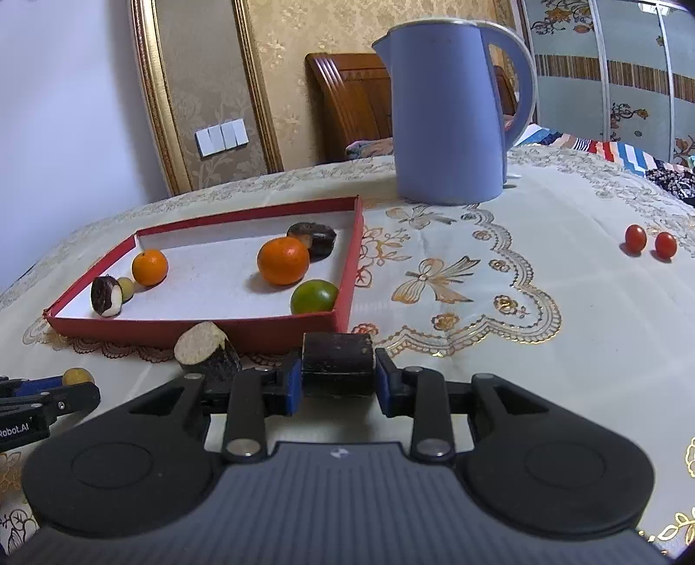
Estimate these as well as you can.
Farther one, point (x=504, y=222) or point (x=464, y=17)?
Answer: Point (x=464, y=17).
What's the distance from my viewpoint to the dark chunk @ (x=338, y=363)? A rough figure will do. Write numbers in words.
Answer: Twelve centimetres.
